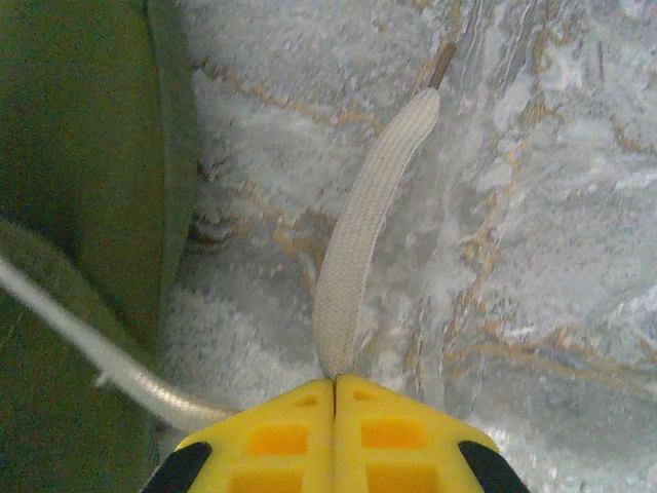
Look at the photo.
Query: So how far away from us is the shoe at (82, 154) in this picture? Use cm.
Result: 9.0cm.
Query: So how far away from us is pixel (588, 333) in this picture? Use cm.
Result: 12.7cm.
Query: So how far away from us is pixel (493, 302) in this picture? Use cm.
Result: 12.8cm.
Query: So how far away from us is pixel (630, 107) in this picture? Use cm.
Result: 11.7cm.
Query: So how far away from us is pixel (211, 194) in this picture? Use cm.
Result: 13.0cm.
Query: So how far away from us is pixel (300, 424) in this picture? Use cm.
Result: 7.1cm.
